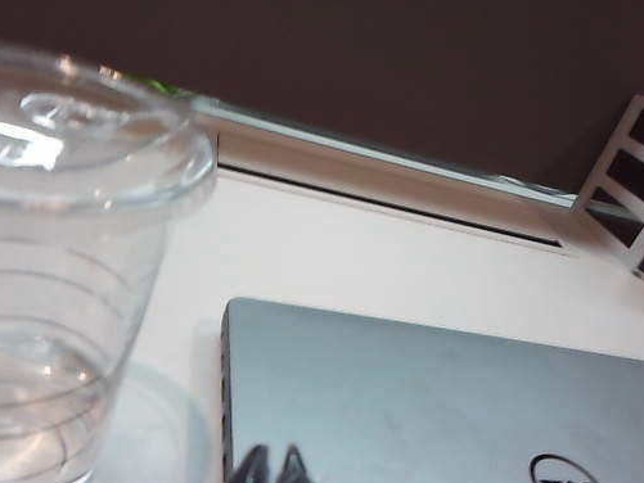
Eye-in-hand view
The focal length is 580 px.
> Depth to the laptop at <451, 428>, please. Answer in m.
0.280 m.
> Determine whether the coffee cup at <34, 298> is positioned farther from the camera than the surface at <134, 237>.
No.
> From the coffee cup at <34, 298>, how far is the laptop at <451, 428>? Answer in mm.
218 mm.
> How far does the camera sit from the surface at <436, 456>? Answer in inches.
10.3 in.
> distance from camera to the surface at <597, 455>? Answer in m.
0.300 m.
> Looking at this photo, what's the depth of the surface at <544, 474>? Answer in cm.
27.4 cm.
